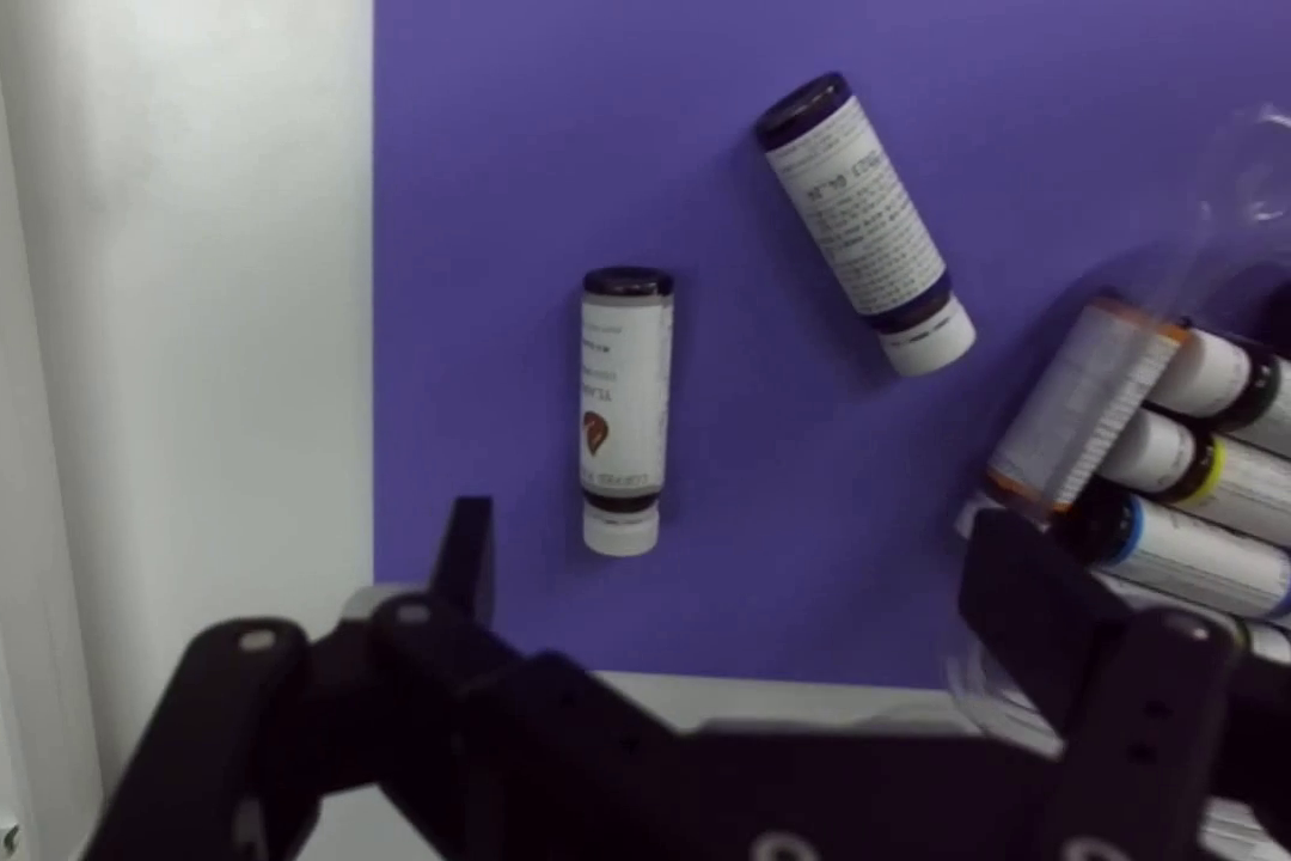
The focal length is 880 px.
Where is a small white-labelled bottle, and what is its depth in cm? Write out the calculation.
Position in the image: (625, 401)
Endpoints: (623, 557), (627, 267)
Size in the image = √((627 - 623)² + (557 - 267)²) = 290 px
Physical size ≈ 8.5 cm
Distance from the camera = focal length · physical size / size in the image = 880 · 8.5 / 290 = 25.8 cm
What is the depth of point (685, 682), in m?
0.291
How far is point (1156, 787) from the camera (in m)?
0.079
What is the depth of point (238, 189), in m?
0.230
